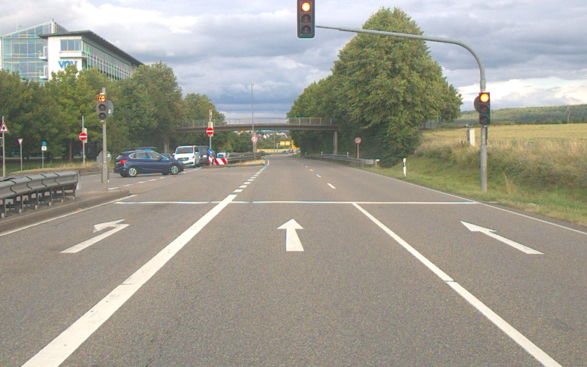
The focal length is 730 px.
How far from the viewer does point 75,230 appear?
13.7 meters

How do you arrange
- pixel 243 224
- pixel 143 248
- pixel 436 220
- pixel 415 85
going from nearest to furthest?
pixel 143 248 → pixel 243 224 → pixel 436 220 → pixel 415 85

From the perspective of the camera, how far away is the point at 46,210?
16.6m

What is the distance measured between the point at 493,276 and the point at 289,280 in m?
2.53

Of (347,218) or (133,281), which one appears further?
(347,218)

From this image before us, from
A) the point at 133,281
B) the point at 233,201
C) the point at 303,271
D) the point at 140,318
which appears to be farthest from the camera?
the point at 233,201

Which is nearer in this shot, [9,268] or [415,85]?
[9,268]

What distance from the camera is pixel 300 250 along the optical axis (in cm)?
1095

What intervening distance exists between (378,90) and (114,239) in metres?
50.9

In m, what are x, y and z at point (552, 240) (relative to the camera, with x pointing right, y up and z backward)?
(4.38, -0.91, -12.40)

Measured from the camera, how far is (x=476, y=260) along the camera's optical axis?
1010cm

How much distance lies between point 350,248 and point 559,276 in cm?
325

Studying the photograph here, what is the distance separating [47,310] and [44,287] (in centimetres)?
115

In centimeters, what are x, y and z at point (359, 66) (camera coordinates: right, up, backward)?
(573, 969, -6357)

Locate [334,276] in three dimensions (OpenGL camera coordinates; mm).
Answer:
(486, -1066, -8848)

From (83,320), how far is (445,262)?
16.9ft

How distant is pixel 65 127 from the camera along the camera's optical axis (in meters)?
77.2

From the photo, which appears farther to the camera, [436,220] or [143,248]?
[436,220]

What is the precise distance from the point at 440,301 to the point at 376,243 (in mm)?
4421

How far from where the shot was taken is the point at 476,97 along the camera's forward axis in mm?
26223

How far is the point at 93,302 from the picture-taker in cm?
724

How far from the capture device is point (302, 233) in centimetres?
1302

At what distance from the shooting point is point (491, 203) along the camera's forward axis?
20.7 m
